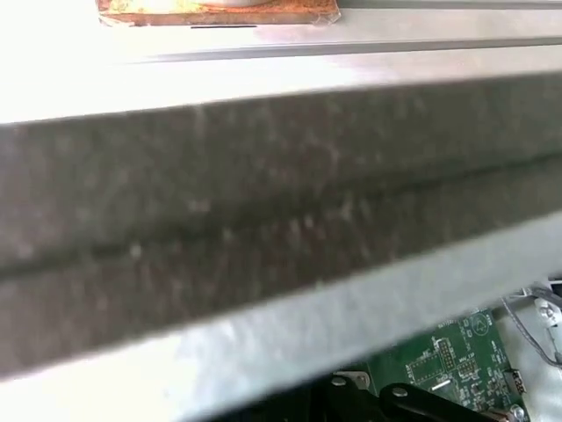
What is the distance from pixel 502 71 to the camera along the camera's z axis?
29.2 cm

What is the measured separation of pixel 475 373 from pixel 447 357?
20mm

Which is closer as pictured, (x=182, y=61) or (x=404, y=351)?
(x=404, y=351)

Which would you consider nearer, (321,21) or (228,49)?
(228,49)

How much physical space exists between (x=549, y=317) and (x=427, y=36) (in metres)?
0.227

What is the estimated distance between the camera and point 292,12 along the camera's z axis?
235 millimetres

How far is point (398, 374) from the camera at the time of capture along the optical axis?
181 millimetres

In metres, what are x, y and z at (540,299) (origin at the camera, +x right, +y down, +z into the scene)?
(0.177, 0.057, 0.235)

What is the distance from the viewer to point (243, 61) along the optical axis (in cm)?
22.0

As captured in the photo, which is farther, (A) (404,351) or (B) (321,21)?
(B) (321,21)

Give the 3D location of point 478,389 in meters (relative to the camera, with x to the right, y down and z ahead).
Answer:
(0.110, 0.097, 0.192)

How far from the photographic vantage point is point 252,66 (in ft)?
0.727

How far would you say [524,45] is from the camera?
1.021ft

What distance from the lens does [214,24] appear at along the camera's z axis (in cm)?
22.2

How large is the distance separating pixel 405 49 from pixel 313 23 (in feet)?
0.248

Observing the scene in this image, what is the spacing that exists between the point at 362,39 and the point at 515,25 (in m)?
0.174

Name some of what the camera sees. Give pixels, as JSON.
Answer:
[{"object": "blurred case wall", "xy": [264, 221]}]

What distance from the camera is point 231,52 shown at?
0.220 meters
